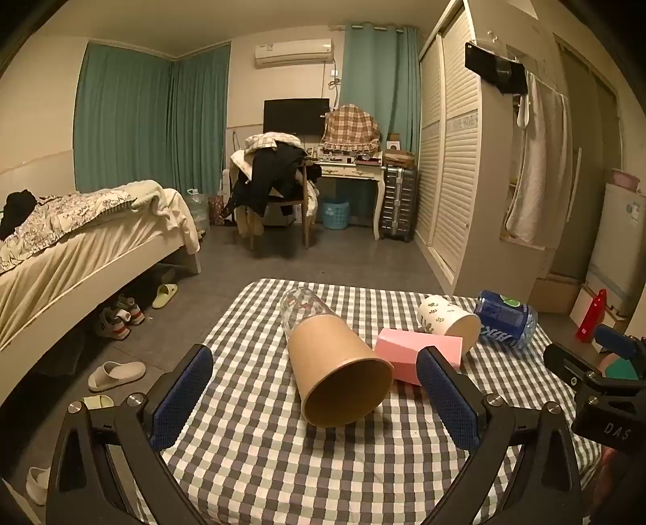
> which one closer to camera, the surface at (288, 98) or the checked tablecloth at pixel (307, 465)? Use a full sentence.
In the depth comparison of the surface at (288, 98) and the checked tablecloth at pixel (307, 465), the closer one is the checked tablecloth at pixel (307, 465).
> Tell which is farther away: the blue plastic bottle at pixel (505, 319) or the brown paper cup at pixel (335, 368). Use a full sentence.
Checking the blue plastic bottle at pixel (505, 319) against the brown paper cup at pixel (335, 368), the farther from the camera turns out to be the blue plastic bottle.
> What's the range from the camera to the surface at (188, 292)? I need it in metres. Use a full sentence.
The range from the camera to the surface at (188, 292) is 1.39 m.
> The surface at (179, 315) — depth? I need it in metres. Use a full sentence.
Relative to the camera, the surface at (179, 315) sits at a depth of 1.18 m.
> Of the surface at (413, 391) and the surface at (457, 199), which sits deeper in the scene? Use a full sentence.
Between the surface at (413, 391) and the surface at (457, 199), the more distant from the lens is the surface at (457, 199).
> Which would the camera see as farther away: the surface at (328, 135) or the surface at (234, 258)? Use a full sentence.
For the surface at (328, 135) versus the surface at (234, 258), the deeper object is the surface at (328, 135).
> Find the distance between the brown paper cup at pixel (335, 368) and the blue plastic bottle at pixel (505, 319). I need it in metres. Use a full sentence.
From the brown paper cup at pixel (335, 368) to the blue plastic bottle at pixel (505, 319) it is 0.29 m.
